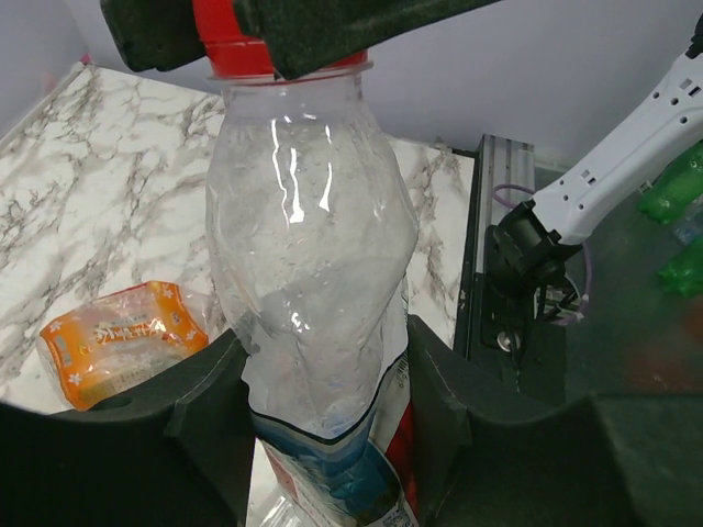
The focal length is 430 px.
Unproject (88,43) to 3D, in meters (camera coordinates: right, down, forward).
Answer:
(-0.491, -0.415, 0.784)

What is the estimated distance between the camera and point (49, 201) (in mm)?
599

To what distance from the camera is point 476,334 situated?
558 millimetres

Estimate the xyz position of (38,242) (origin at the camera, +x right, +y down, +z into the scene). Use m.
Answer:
(-0.418, -0.035, 0.563)

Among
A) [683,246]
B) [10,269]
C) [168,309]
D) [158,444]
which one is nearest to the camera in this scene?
[158,444]

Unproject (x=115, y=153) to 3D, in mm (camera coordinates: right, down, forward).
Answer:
(-371, -179, 661)

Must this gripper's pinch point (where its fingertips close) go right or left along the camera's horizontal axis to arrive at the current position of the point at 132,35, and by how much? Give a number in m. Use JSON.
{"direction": "left", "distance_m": 0.035}

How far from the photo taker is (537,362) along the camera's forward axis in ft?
1.795

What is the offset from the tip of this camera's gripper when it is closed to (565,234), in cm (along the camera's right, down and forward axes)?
(22.8, -5.5, 30.1)

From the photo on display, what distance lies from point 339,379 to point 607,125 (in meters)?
0.797

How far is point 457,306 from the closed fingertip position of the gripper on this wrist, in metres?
0.459

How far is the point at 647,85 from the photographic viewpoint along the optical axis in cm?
64.7

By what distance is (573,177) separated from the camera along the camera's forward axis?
444 millimetres

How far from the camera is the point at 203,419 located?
0.079m

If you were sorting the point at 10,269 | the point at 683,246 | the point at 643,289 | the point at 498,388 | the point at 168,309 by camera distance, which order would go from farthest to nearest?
the point at 683,246
the point at 643,289
the point at 10,269
the point at 168,309
the point at 498,388

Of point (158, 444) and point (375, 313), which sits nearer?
point (158, 444)

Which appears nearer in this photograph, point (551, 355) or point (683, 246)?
point (551, 355)

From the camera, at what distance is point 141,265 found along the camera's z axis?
56.1cm

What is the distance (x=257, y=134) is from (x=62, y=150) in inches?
28.65

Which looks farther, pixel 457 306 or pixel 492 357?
pixel 457 306

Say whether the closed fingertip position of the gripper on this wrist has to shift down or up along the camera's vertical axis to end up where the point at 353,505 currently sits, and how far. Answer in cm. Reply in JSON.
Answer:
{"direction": "down", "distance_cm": 4.4}

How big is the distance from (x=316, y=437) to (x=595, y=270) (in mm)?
655

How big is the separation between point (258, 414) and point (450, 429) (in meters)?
0.056

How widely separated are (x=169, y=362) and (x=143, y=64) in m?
0.419

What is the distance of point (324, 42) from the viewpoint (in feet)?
0.214

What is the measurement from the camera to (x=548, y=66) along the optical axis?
0.652m

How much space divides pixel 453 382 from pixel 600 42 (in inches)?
28.06
